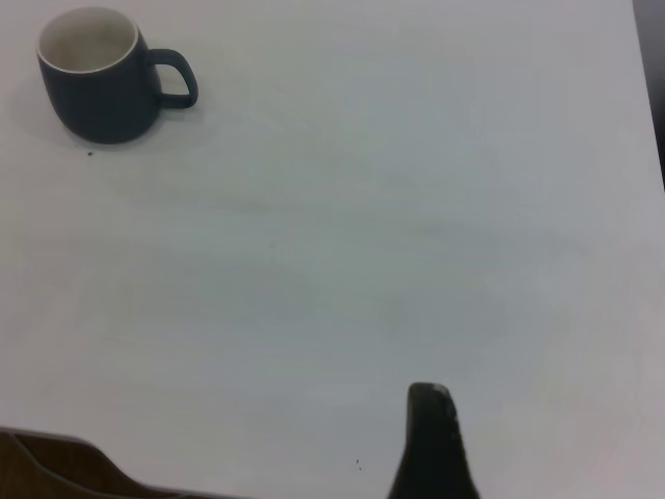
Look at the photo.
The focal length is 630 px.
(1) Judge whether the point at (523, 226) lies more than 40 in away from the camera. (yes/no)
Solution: no
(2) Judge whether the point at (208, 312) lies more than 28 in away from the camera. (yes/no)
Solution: no
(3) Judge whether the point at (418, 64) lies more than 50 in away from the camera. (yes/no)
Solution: no
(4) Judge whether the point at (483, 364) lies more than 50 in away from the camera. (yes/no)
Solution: no
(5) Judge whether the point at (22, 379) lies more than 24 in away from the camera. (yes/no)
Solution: no
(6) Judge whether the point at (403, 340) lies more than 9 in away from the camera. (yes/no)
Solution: yes
